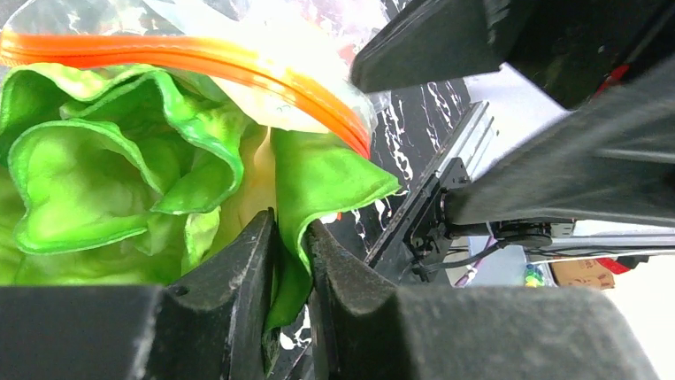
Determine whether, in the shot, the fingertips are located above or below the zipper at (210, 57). Below
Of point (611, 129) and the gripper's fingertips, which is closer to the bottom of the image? The gripper's fingertips
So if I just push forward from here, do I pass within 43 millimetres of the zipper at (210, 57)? No
